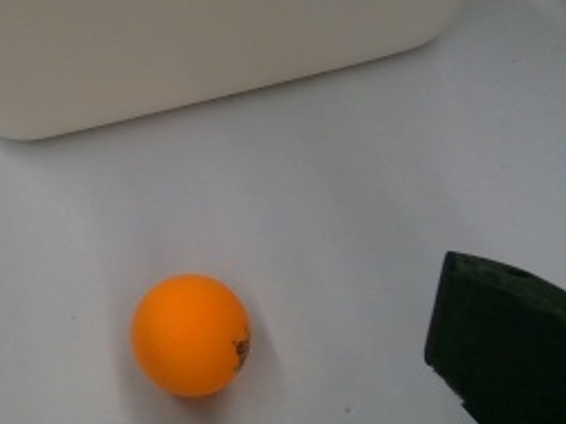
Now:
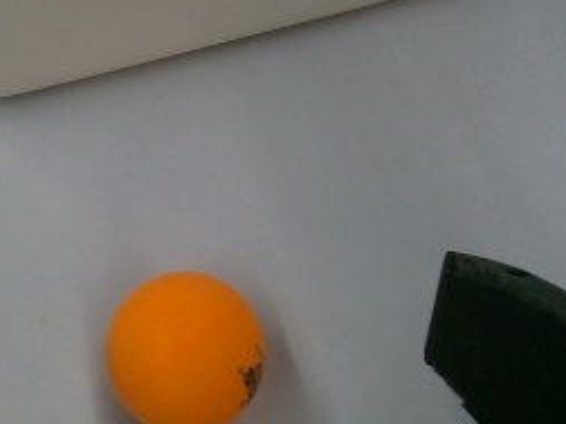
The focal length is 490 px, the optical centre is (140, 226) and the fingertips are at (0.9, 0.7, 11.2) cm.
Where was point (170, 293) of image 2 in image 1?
[180, 288]
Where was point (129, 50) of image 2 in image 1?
[141, 102]
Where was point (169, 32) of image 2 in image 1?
[174, 88]
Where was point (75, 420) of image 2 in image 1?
[102, 392]
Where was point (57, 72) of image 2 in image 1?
[82, 120]
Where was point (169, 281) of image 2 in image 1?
[179, 280]
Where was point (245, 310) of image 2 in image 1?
[237, 302]
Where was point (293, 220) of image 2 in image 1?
[276, 236]
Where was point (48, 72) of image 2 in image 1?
[74, 120]
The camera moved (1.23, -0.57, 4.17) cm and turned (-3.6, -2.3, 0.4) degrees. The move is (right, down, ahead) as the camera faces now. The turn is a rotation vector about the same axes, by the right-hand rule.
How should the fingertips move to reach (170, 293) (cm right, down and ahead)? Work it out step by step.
Same point in image 1: (180, 288)
Lens distortion: small
Without the rotation = (180, 288) rotated by (3.6, 2.3, -0.4) degrees = (200, 257)
Disparity in y = 257 - 293 = -36 px
Pixels from centre = 257 - 226 = 31 px
Depth = (focal length · move down - pixels from centre · move ahead) / disparity = (490 · (-0.57) - 31 · 4.17) / (-36) = (-279.3 - 129.27) / (-36) = -408.57 / (-36) = 11.3 cm
Right of the camera = (x - centre x) · depth / focal length = (170 - 140) · 11.3 / 490 = 0.7 cm
Down from the camera = (y - centre y) · depth / focal length = (293 - 226) · 11.3 / 490 = 1.5 cm
Offset = (right, down, depth) - fingertips = (0.7, 1.5, 11.3) - (0.9, 0.7, 11.2) = (-0.2, 0.8, 0.1) cm
Is that point where the fingertips would close? yes
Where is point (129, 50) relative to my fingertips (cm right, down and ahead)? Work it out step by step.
Same point in image 1: (141, 102)
Lens distortion: small
Without the rotation = (141, 102) rotated by (3.6, 2.3, -0.4) degrees = (160, 68)
Disparity in x = 160 - 129 = 31 px
Pixels from centre = 160 - 140 = 20 px
Depth = (focal length · move right - pixels from centre · move ahead) / disparity = (490 · 1.23 - 20 · 4.17) / 31 = (602.7 - 83.4) / 31 = 519.3 / 31 = 16.8 cm
Right of the camera = (x - centre x) · depth / focal length = (129 - 140) · 16.8 / 490 = -0.4 cm
Down from the camera = (y - centre y) · depth / focal length = (50 - 226) · 16.8 / 490 = -6.0 cm
Offset = (right, down, depth) - fingertips = (-0.4, -6.0, 16.8) - (0.9, 0.7, 11.2) = (-1.3, -6.7, 5.6) cm
Is that point where the fingertips would close? no
